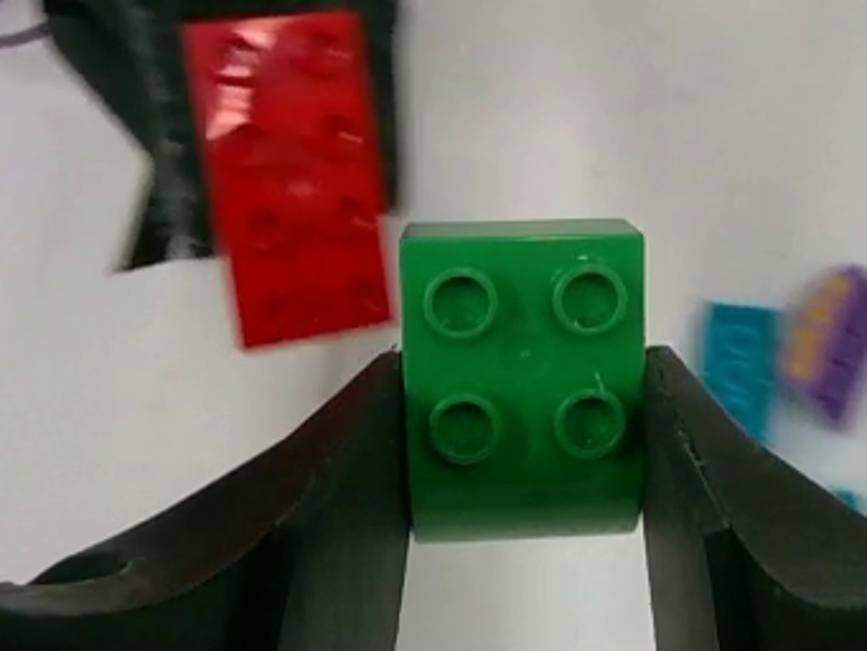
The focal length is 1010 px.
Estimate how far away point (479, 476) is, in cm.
13.2
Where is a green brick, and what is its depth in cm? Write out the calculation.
Pixel: (522, 370)
Opposite edges: (521, 222), (528, 535)
Size in the image = √((528 − 521)² + (535 − 222)²) = 313 px
Actual size ≈ 4.2 cm
Depth = focal length × actual size ÷ size in the image = 1010 × 4.2 ÷ 313 = 13.6 cm
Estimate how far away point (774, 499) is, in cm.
8.9
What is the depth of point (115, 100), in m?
0.21
